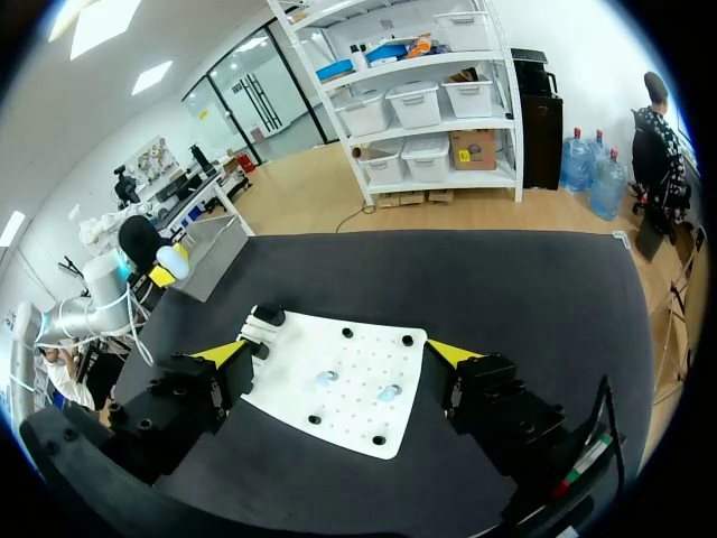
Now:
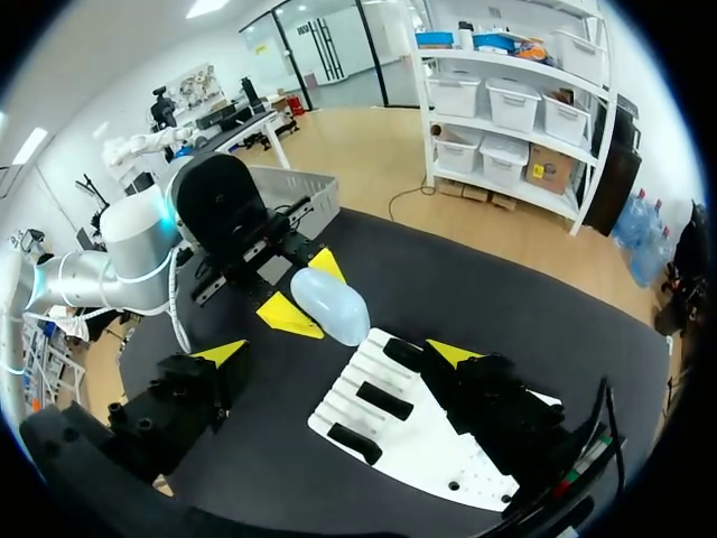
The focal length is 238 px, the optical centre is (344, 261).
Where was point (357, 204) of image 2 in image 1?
hidden
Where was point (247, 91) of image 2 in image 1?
[197, 158]
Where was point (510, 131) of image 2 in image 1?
[422, 129]
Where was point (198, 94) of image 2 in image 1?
[156, 168]
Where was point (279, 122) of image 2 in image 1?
[233, 182]
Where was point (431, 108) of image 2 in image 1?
[348, 134]
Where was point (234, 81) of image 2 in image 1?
[185, 150]
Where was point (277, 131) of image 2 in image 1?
[232, 191]
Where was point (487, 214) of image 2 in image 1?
[428, 213]
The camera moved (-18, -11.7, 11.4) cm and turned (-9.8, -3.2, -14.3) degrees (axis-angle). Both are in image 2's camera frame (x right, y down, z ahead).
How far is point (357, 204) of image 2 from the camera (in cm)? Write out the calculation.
Match in image 1: hidden, so can't triangulate
Depth ≈ 169.5 cm
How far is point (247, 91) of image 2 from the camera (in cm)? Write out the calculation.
Match in image 1: (197, 158)
Lens distortion: too large to triangulate
Depth ≈ 251.9 cm
